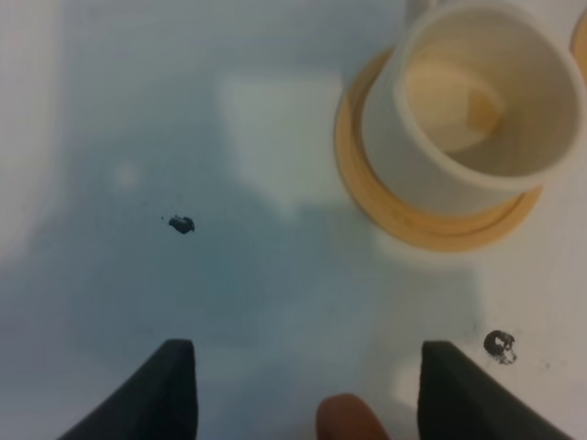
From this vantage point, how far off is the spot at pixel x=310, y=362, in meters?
0.172m.

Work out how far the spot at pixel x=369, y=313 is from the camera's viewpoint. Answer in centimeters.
17.8cm.

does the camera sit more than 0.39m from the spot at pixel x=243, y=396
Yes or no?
No.

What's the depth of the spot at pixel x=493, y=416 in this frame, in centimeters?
8.6cm.

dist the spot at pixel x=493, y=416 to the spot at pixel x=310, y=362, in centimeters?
9.1cm.

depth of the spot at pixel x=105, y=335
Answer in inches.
6.5in.

